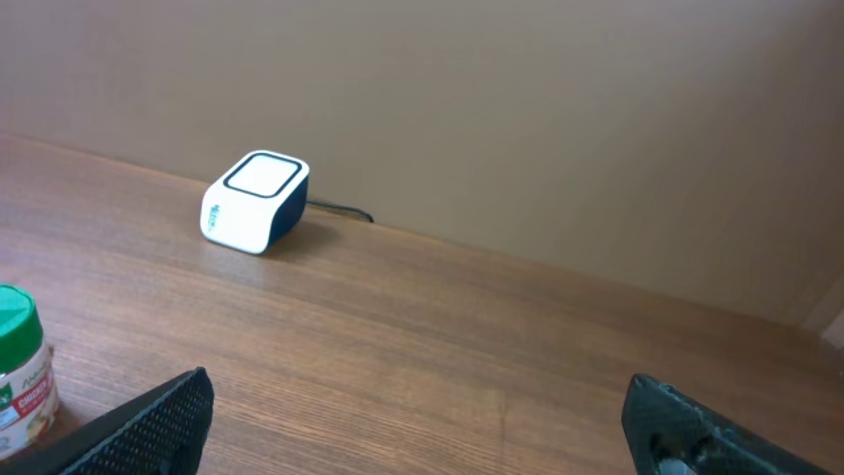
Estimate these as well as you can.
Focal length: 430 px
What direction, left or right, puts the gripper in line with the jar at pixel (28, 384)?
left
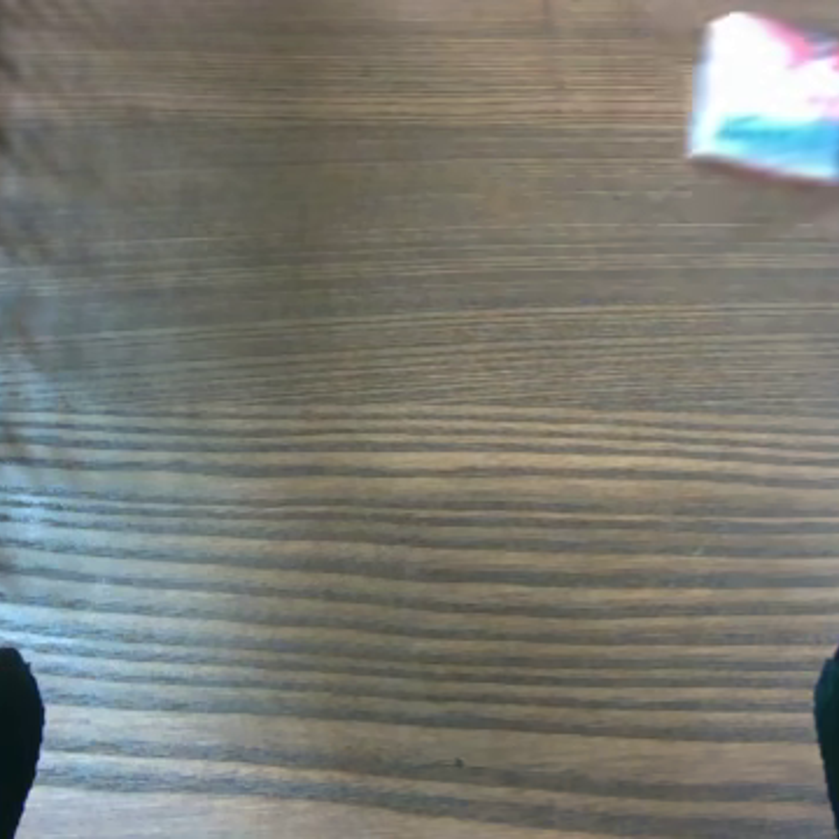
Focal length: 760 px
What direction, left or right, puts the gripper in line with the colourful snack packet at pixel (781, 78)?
right
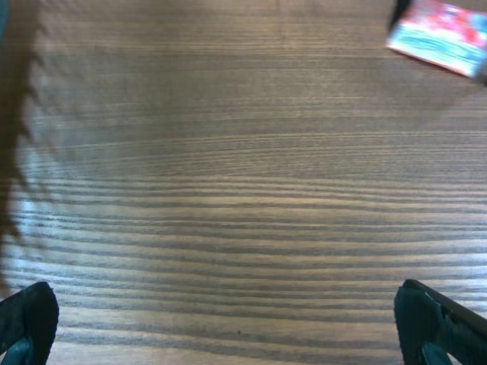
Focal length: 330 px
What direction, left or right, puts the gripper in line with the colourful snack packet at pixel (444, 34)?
right
